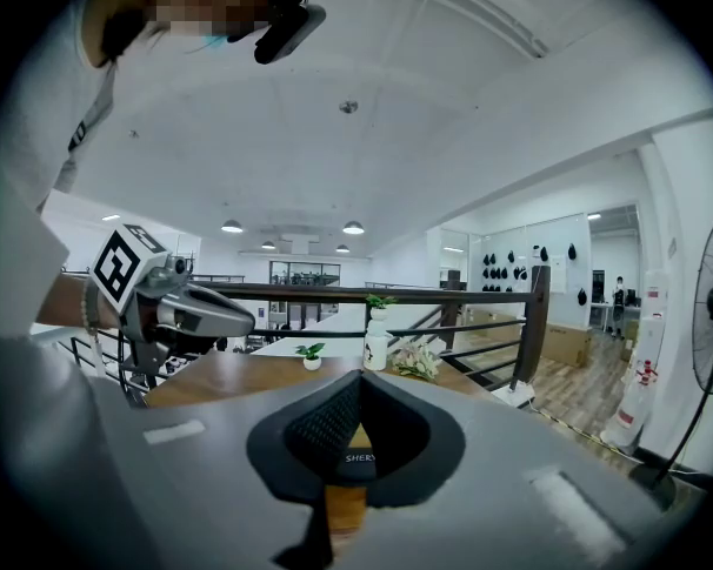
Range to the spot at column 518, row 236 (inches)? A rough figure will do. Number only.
100
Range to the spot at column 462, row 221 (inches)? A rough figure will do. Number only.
127
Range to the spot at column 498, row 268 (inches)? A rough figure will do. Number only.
119
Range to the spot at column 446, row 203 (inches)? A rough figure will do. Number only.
90
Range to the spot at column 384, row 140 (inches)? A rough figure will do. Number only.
92
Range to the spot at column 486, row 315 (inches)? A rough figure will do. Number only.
116
